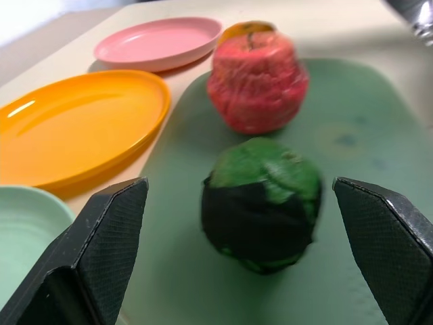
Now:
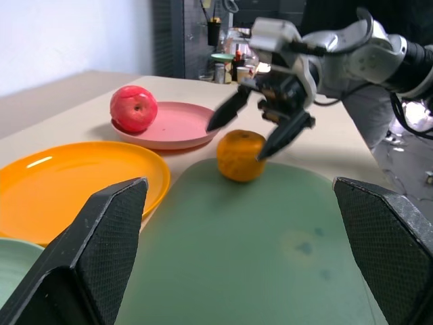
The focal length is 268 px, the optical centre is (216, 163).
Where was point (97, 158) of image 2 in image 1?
[89, 93]
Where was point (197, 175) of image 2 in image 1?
[205, 88]
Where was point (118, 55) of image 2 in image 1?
out of view
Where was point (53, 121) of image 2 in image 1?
[37, 69]
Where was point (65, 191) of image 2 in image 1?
[59, 133]
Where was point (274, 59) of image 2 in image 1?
out of view
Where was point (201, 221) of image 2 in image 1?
[219, 133]
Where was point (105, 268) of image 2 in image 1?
on the gripper
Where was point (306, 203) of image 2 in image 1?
[342, 92]
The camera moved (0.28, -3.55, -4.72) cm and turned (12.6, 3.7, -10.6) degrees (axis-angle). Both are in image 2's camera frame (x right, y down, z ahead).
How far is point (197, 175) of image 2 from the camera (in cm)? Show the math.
Match in image 1: (205, 88)
Lens distortion: small
With the camera's turn undone = (205, 88) rotated by (-12.6, -3.7, 10.6) degrees = (197, 146)
Disparity in y = 146 - 175 = -29 px
Pixels from centre = 146 - 163 = -17 px
Depth = (focal length * move down - pixels from centre * move ahead) / disparity = (268 * (-3.55) - (-17) * (-4.72)) / (-29) = (-951.4 - 80.24) / (-29) = -1031.64 / (-29) = 35.6 cm
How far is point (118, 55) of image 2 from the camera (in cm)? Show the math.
Match in image 1: out of view, so can't triangulate
Estimated depth: about 98.7 cm
